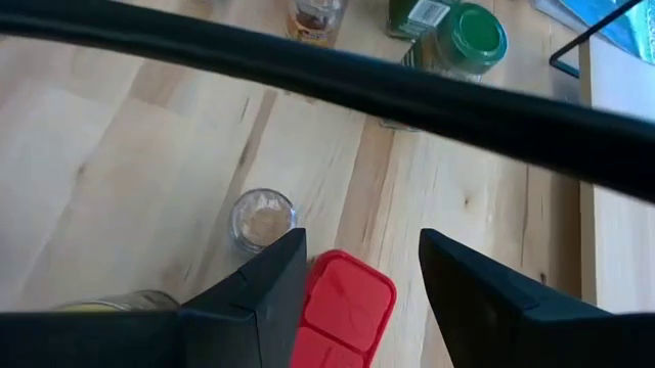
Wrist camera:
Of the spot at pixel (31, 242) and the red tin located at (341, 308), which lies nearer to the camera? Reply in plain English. The closer one is the red tin located at (341, 308).
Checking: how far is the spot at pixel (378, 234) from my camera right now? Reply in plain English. Close to 26.7 centimetres.
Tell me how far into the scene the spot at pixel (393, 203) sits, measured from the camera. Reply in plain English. Maybe 27.8 centimetres.
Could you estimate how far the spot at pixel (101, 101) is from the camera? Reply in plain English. Looks like 23.1 centimetres.
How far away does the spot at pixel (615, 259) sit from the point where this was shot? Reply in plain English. About 27.4 centimetres from the camera.
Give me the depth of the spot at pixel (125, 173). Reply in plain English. I'd estimate 22.4 centimetres.
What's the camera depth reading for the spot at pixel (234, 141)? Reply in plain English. Its depth is about 25.2 centimetres.
